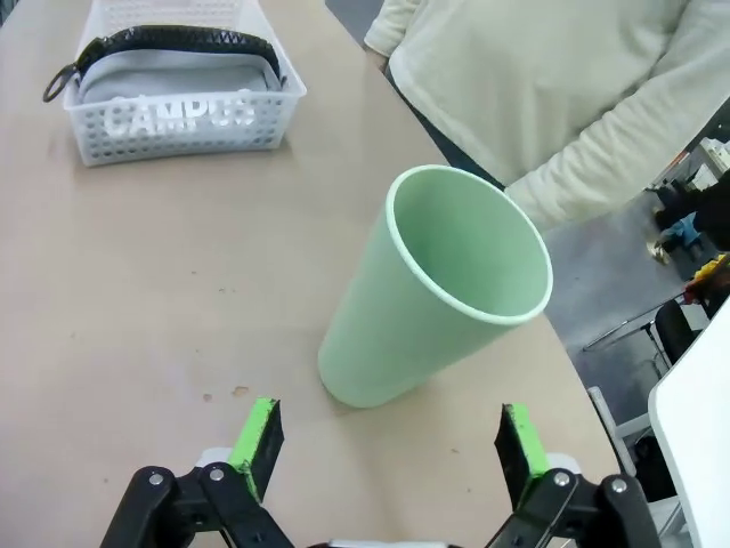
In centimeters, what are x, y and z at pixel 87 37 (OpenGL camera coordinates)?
(-29.2, 25.7, -30.8)

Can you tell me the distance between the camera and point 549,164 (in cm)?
42.4

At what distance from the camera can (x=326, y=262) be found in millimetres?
340

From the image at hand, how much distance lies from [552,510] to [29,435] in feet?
0.916

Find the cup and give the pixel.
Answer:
(439, 287)

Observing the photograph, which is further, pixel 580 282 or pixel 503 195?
pixel 580 282

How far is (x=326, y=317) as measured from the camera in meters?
0.311

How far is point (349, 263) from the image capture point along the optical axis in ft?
1.140

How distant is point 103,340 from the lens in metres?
0.238

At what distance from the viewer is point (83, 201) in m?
0.285

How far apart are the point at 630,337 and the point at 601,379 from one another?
1.328ft

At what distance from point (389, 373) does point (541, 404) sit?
0.199 metres

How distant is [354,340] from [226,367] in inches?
3.99

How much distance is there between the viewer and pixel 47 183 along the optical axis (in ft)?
0.915

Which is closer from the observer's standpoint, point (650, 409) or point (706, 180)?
point (650, 409)

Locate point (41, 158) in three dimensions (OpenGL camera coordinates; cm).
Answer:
(-30.3, 11.6, -29.0)

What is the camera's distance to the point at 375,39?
0.639 metres

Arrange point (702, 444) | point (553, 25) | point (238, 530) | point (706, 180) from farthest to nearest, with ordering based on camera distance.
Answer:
point (706, 180), point (702, 444), point (553, 25), point (238, 530)
